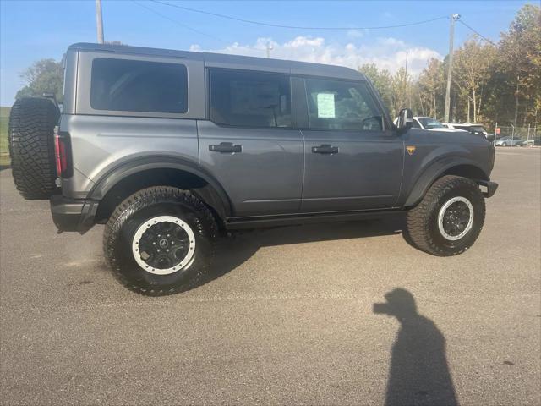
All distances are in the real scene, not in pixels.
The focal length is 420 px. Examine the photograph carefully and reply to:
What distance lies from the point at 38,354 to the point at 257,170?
218 centimetres

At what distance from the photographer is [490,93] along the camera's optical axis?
1932 inches

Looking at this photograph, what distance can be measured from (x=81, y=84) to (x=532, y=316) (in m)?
4.04

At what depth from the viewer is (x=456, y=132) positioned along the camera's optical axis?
4867mm

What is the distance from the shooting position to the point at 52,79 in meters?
28.7

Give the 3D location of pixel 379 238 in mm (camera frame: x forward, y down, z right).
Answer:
(5391, 454, 1415)

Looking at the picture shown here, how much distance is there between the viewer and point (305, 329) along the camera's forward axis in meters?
3.04

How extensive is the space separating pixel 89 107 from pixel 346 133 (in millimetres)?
2358

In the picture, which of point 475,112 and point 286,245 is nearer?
point 286,245

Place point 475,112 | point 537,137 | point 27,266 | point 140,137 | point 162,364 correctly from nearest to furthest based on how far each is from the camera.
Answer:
point 162,364 < point 140,137 < point 27,266 < point 537,137 < point 475,112

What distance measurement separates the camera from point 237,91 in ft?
12.7

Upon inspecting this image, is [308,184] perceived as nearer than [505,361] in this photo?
No

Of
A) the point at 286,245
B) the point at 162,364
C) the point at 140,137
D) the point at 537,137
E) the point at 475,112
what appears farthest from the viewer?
the point at 475,112

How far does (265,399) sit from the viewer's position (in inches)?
90.0

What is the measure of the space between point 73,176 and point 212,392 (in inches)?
80.1

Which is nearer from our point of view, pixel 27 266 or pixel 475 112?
pixel 27 266

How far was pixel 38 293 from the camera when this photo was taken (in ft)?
11.9

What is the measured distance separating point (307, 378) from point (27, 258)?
352 cm

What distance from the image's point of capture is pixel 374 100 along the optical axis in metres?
4.41

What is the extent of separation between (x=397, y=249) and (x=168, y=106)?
306 centimetres

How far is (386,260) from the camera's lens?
4.54 metres

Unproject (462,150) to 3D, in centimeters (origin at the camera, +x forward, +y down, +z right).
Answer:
(470, -60, 217)

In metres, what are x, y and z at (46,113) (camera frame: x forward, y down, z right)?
(3.57, -0.76, -1.92)
